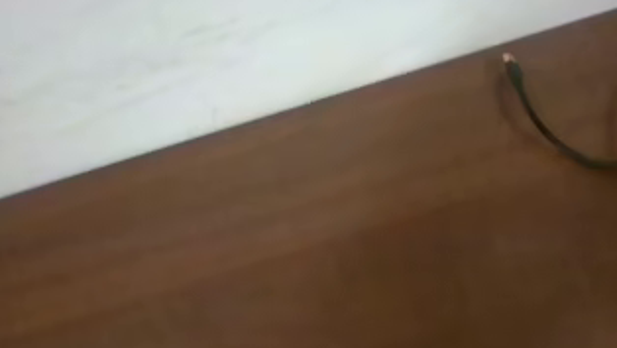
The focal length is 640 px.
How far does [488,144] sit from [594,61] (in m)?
0.144

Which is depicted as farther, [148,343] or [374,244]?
[374,244]

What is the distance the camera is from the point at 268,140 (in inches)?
25.94

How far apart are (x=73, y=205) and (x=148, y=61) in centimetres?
18.1

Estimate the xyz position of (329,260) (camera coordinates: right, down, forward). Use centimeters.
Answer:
(1.7, 7.9, 59.3)

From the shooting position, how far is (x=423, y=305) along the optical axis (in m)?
0.571

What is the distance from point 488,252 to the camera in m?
0.595

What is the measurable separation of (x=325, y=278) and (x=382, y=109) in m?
0.192

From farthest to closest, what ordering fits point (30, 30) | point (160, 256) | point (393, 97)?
point (393, 97) > point (160, 256) > point (30, 30)

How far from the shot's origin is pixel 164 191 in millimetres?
630

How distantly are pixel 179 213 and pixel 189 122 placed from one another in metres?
0.093

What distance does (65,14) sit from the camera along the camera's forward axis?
1.550 feet

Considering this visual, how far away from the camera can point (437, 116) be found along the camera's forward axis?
669 mm

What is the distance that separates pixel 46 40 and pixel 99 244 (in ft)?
0.695

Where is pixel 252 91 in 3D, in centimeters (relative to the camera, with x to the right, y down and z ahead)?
(-5.7, -8.0, 63.3)

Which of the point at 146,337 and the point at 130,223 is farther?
the point at 130,223

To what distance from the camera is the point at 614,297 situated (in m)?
0.574

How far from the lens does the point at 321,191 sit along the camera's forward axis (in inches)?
24.72

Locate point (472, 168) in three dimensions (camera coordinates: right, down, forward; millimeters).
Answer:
(149, -4, 639)

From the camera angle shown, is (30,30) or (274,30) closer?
(30,30)

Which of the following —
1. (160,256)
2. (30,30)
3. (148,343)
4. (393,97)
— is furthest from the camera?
(393,97)

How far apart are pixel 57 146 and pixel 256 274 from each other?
230 mm

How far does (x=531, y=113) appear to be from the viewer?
0.668 metres
